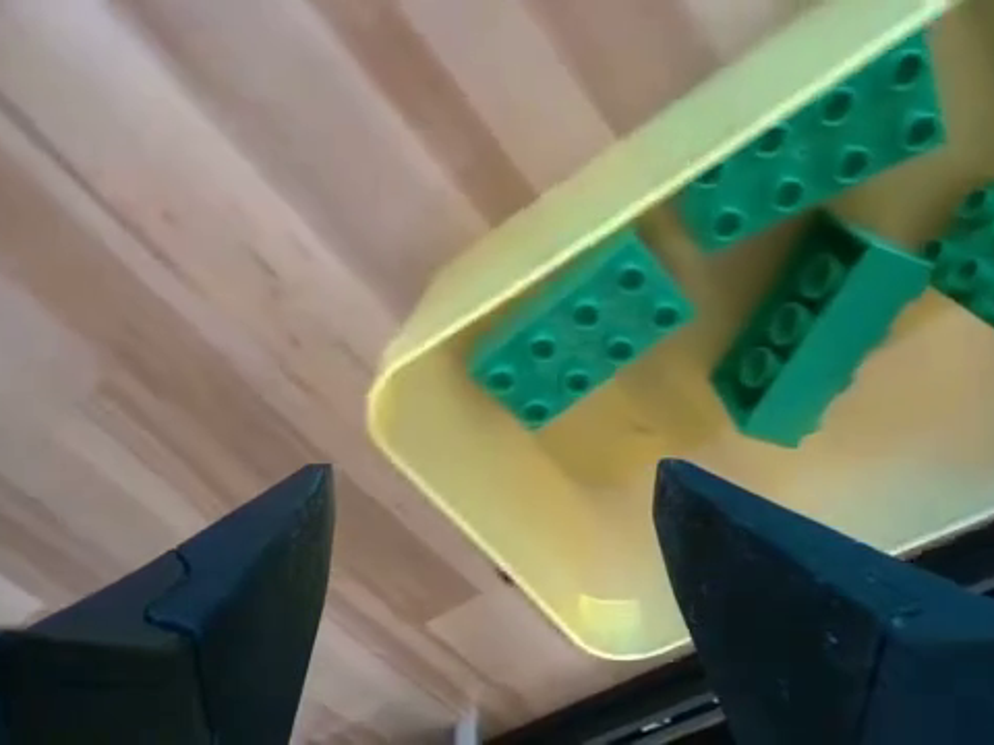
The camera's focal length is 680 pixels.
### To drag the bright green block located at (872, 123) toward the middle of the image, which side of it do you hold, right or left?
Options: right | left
left

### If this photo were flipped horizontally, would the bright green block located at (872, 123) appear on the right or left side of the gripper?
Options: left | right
left

